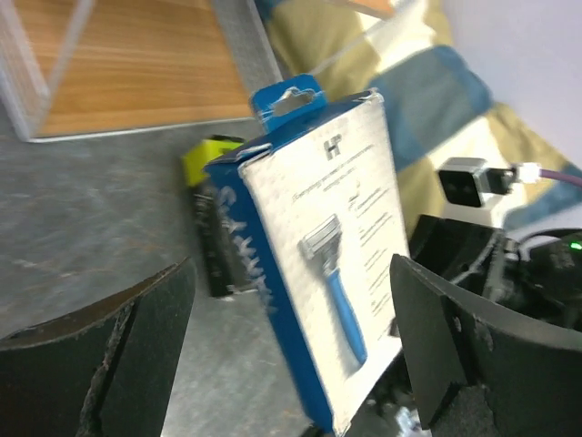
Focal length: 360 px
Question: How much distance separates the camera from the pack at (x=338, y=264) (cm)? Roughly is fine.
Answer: around 22 cm

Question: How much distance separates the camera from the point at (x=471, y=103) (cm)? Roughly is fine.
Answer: around 64 cm

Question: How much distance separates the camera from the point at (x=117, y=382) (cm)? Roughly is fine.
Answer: around 8 cm

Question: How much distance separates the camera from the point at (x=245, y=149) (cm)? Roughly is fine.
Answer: around 17 cm

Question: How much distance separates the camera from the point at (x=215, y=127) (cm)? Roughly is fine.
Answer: around 49 cm

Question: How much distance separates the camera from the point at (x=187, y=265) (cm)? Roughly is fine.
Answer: around 14 cm

